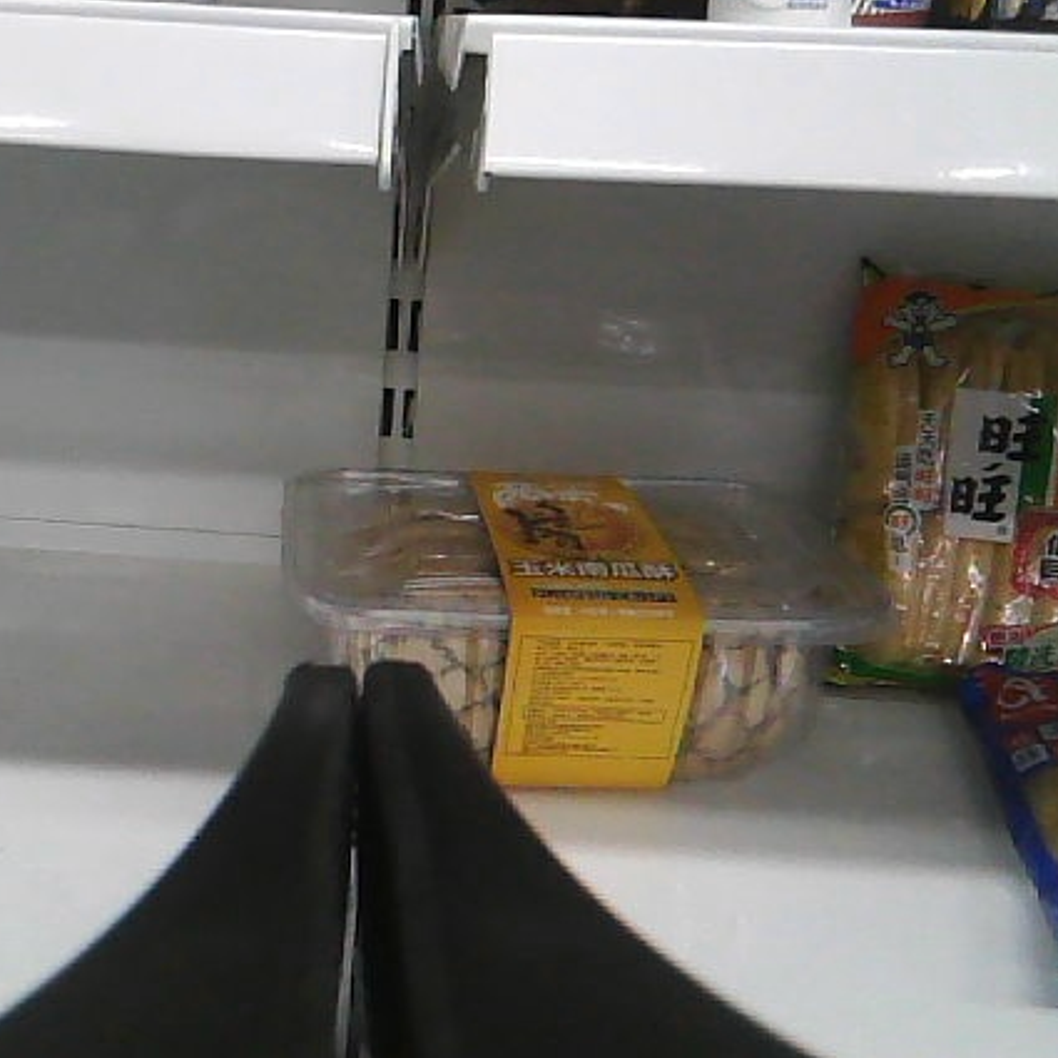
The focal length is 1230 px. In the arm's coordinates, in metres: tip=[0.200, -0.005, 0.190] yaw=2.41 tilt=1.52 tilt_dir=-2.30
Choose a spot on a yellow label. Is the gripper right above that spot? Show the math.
Yellow label: pixel (603, 636)
Spot straight below the gripper: below the picture
Gap right in the picture: about 0.104 m
Gap up in the picture: about 0.290 m
Picture right, in the arm's axes = (cos(yaw), sin(yaw)) = (cos(2.41), sin(2.41)) = (-0.744, 0.668)
Picture up, in the arm's axes = (-sin(yaw), cos(yaw)) = (-0.668, -0.744)
Move = gap right * picture right + gap up * picture up = 0.104 * (-0.744, 0.668) + 0.290 * (-0.668, -0.744) = (-0.271, -0.146) m
Goal = tip + move = (0.200, -0.005) + (-0.271, -0.146) = (-0.071, -0.151) m
Length of the move = sqrt((-0.271)^2 + (-0.146)^2) = 0.308 m
Lined up (within 0.02 m)? 0.308 >= 0.02, so no
